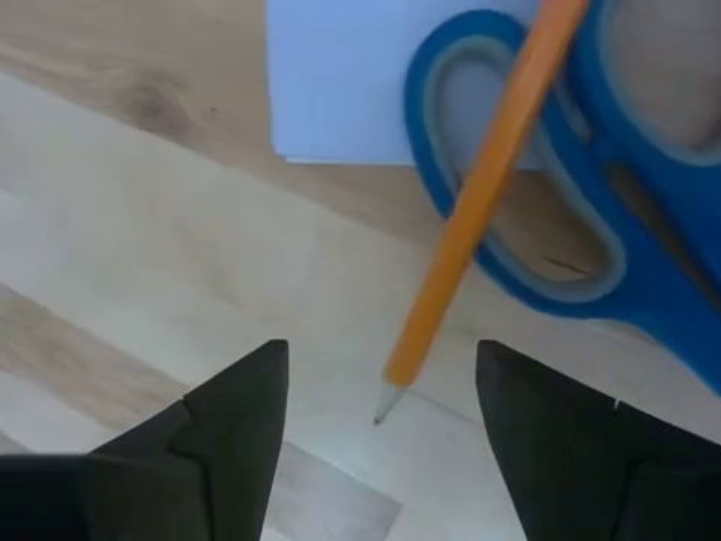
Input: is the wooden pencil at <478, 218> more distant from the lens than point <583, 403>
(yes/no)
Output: yes
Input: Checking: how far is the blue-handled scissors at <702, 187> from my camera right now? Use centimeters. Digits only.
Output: 9.9
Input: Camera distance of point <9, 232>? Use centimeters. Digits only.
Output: 18.5
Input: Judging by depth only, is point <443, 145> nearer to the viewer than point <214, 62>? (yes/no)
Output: yes
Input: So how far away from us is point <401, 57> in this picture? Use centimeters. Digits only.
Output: 11.6
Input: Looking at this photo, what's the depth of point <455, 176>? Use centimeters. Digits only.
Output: 11.1
